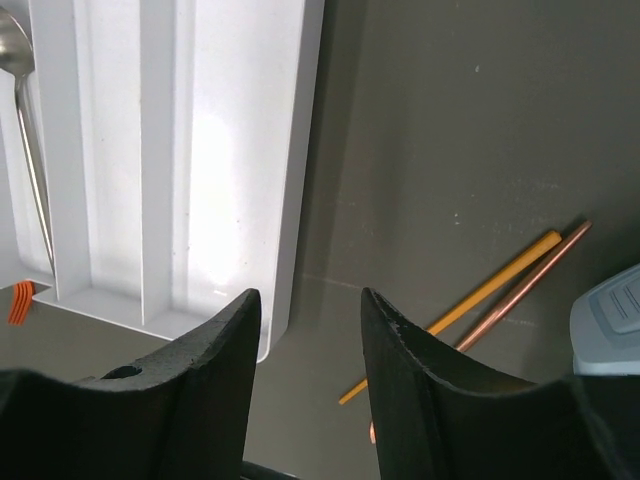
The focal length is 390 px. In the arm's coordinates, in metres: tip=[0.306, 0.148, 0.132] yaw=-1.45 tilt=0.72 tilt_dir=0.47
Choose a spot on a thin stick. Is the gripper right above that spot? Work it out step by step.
Thin stick: at (552, 239)
Going straight down, the gripper lands at: (363, 239)
Gap right in the picture ≈ 0.111 m
Gap up in the picture ≈ 0.008 m
Picture right, in the arm's axes = (cos(yaw), sin(yaw)) = (cos(-1.45), sin(-1.45)) = (0.121, -0.993)
Picture up, in the arm's axes = (-sin(yaw), cos(yaw)) = (0.993, 0.121)
Move = gap right × picture right + gap up × picture up = 0.111 × (0.121, -0.993) + 0.008 × (0.993, 0.121) = (0.021, -0.109) m
New position = tip + move = (0.306, 0.148) + (0.021, -0.109) = (0.327, 0.039) m
Distance to move = √(0.021² + (-0.109)²) = 0.111 m
Lined up (within 0.02 m)? 0.111 ≥ 0.02, so no
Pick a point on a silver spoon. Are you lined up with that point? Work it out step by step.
Silver spoon: at (16, 52)
Going straight down, the gripper lands at: (363, 239)
Gap right in the picture ≈ -0.248 m
Gap up in the picture ≈ 0.125 m
Picture right, in the arm's axes = (cos(yaw), sin(yaw)) = (cos(-1.45), sin(-1.45)) = (0.121, -0.993)
Picture up, in the arm's axes = (-sin(yaw), cos(yaw)) = (0.993, 0.121)
Move = gap right × picture right + gap up × picture up = -0.248 × (0.121, -0.993) + 0.125 × (0.993, 0.121) = (0.094, 0.261) m
New position = tip + move = (0.306, 0.148) + (0.094, 0.261) = (0.400, 0.409) m
Distance to move = √(0.094² + 0.261²) = 0.277 m
Lined up (within 0.02 m)? 0.277 ≥ 0.02, so no
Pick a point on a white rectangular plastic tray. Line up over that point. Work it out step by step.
White rectangular plastic tray: at (172, 102)
Going straight down, the gripper lands at: (363, 239)
Gap right in the picture ≈ -0.136 m
Gap up in the picture ≈ 0.090 m
Picture right, in the arm's axes = (cos(yaw), sin(yaw)) = (cos(-1.45), sin(-1.45)) = (0.121, -0.993)
Picture up, in the arm's axes = (-sin(yaw), cos(yaw)) = (0.993, 0.121)
Move = gap right × picture right + gap up × picture up = -0.136 × (0.121, -0.993) + 0.090 × (0.993, 0.121) = (0.073, 0.146) m
New position = tip + move = (0.306, 0.148) + (0.073, 0.146) = (0.379, 0.294) m
Distance to move = √(0.073² + 0.146²) = 0.163 m
Already lined up (within 0.02 m)? 0.163 ≥ 0.02, so no
